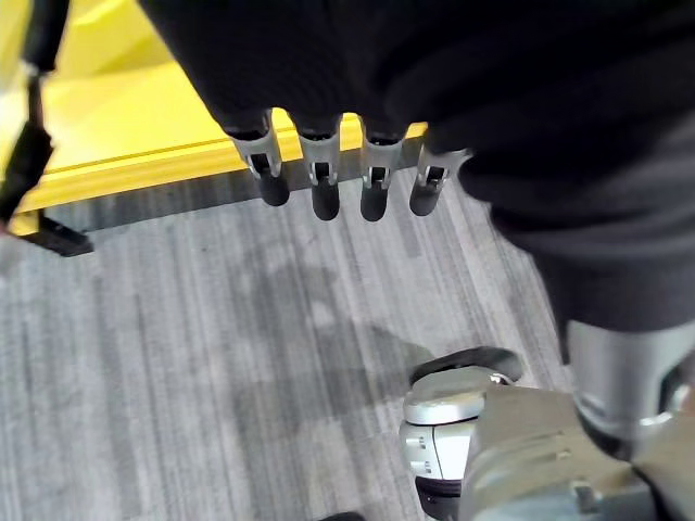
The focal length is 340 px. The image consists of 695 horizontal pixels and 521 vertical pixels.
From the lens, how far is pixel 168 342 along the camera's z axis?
52.3 centimetres

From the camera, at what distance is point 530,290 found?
1.817 ft

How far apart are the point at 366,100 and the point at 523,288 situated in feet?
1.805

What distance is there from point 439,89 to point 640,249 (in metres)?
0.047

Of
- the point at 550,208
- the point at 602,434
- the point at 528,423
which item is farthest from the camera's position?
the point at 528,423

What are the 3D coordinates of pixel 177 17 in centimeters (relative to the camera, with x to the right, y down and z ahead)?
(-3.4, -5.1, 6.5)

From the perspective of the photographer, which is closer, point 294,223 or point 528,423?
point 528,423

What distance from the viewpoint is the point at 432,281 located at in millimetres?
555

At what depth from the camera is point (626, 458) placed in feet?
0.314

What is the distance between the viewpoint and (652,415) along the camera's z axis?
0.087m

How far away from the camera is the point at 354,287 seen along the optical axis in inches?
21.74

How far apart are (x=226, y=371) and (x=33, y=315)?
1.030ft

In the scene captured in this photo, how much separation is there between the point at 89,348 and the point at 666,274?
656mm

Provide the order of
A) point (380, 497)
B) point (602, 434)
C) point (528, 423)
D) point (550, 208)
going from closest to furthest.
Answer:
point (550, 208) → point (602, 434) → point (528, 423) → point (380, 497)

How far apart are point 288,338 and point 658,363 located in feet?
1.615

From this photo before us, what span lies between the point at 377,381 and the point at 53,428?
477mm

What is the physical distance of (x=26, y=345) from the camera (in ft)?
1.679

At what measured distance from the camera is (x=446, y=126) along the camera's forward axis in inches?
2.77

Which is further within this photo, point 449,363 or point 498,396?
point 449,363

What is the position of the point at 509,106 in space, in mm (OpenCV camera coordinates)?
(27, -31, 60)

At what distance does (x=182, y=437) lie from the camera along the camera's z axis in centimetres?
49.6

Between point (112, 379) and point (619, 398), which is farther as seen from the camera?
point (112, 379)

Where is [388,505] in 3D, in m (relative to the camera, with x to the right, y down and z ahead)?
(0.046, 0.322, 0.487)
